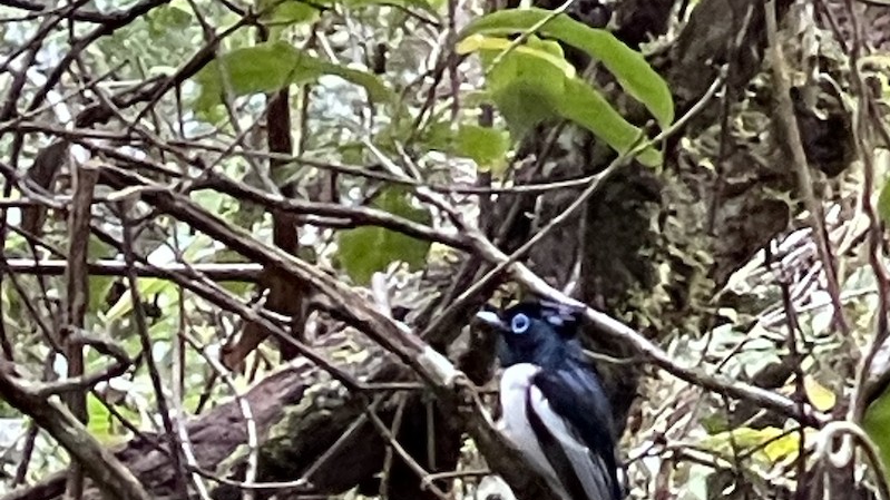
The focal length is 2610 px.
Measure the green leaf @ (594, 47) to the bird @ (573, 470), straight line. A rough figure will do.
20 cm

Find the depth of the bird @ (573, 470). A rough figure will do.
106 cm

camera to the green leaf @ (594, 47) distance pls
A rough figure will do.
91 cm

